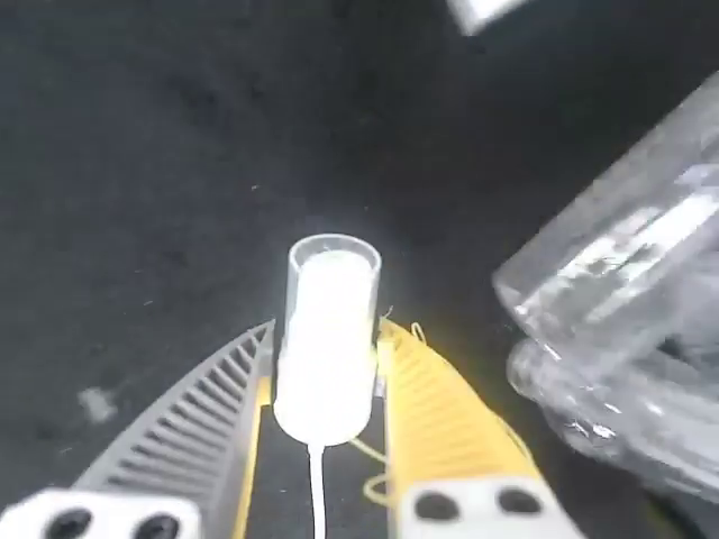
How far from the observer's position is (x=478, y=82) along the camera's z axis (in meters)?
0.130

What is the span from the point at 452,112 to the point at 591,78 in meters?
0.036

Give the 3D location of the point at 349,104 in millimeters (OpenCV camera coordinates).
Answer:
(0, -41, 130)

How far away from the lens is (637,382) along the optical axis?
15.9 centimetres

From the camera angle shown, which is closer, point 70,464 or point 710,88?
point 710,88

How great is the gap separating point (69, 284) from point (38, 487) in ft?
0.345

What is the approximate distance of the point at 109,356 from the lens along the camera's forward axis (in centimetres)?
17.3

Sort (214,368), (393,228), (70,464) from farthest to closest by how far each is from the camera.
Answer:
(70,464) → (393,228) → (214,368)

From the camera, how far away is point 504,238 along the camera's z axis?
154 mm

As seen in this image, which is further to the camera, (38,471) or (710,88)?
(38,471)

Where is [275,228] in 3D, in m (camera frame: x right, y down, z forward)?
(-0.021, -0.010, 0.149)

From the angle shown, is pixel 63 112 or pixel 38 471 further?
pixel 38 471

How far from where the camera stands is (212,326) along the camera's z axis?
16.8 cm

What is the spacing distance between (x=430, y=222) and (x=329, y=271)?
1.75 inches

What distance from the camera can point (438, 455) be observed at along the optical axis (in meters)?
0.089

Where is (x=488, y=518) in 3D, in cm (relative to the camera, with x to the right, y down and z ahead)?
(2.0, 3.7, 7.4)

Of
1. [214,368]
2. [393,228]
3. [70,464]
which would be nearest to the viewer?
[214,368]

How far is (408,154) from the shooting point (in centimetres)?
13.9

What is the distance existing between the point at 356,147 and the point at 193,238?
0.055 m

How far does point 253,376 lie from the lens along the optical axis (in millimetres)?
111

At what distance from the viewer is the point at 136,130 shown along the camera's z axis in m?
0.132

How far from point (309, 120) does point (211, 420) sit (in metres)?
0.077
